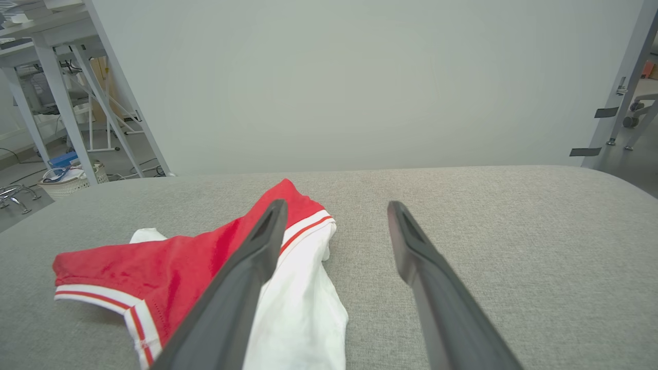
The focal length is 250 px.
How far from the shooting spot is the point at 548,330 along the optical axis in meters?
0.181

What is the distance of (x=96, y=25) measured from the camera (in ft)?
2.022

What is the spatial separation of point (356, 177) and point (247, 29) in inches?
16.90

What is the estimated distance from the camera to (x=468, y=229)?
0.915 feet

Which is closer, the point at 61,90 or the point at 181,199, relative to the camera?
the point at 181,199

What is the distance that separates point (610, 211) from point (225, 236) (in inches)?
17.32

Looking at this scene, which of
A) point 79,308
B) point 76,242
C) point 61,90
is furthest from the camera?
point 61,90

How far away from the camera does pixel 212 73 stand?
63.1 centimetres

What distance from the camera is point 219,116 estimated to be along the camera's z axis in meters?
0.692

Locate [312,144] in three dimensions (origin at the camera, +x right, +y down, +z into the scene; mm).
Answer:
(-42, -106, 681)

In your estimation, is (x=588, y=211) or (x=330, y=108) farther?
(x=330, y=108)

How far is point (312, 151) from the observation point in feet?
2.272

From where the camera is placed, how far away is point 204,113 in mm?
696

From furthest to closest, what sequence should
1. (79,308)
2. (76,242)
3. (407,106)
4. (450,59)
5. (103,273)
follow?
(407,106)
(450,59)
(76,242)
(79,308)
(103,273)

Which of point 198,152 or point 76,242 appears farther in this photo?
point 198,152

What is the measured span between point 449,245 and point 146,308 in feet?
0.891

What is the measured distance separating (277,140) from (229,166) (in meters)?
0.196

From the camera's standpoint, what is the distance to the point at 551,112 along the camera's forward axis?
54.0 centimetres

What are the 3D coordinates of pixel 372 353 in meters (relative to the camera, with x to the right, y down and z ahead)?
(0.033, 0.124, 0.182)

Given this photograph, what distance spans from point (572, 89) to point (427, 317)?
2.297 feet

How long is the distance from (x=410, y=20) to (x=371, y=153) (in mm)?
304

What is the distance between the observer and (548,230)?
0.869 feet

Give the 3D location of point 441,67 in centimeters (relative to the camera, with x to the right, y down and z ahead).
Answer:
(24.3, -25.0, 53.3)
